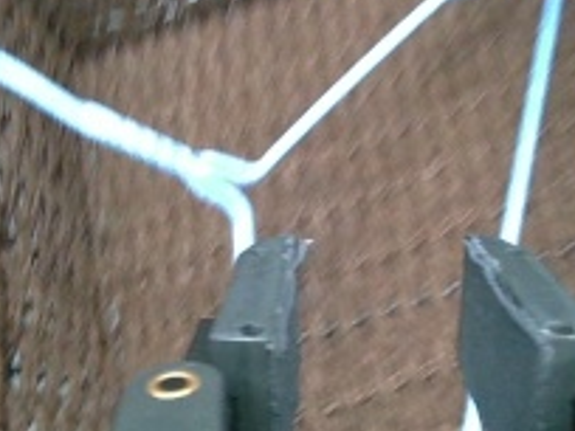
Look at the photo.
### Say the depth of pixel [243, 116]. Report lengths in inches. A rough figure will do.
12 in

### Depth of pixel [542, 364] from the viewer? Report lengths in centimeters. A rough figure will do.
7 cm

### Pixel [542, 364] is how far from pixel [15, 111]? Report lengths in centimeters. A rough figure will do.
24 cm

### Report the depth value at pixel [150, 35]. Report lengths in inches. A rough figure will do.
13 in

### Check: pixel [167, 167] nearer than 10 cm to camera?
nope

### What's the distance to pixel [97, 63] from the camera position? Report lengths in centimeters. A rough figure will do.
32 cm

